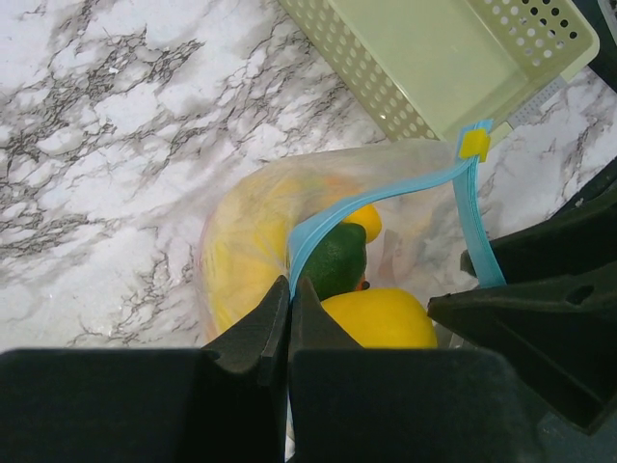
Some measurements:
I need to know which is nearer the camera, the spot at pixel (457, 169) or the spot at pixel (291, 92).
spot at pixel (457, 169)
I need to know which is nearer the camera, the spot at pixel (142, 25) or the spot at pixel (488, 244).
spot at pixel (488, 244)
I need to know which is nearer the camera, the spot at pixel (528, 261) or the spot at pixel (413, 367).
spot at pixel (413, 367)
